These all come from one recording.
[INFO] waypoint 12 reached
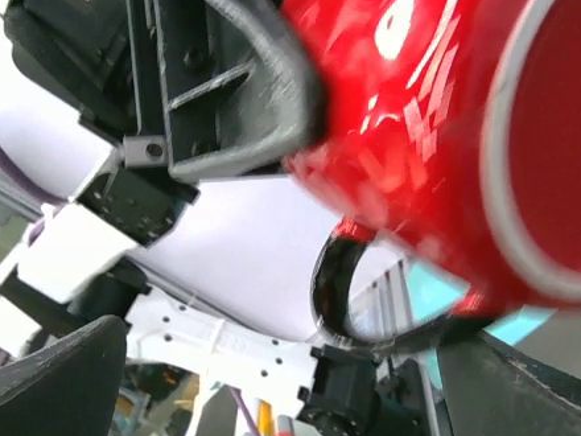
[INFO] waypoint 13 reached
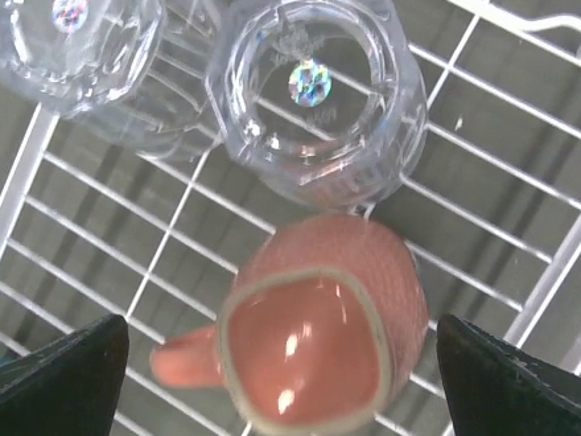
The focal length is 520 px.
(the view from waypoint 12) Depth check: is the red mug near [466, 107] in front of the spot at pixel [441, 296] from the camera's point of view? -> Yes.
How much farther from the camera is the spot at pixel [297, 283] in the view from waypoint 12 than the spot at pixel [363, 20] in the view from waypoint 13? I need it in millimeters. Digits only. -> 717
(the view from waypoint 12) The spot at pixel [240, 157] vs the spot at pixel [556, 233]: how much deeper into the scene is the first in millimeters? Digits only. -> 45
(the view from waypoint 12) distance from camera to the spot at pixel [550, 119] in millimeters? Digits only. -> 77
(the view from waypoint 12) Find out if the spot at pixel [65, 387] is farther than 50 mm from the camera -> Yes.
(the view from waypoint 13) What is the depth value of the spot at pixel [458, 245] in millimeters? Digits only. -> 274
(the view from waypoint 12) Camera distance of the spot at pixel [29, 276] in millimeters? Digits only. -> 446
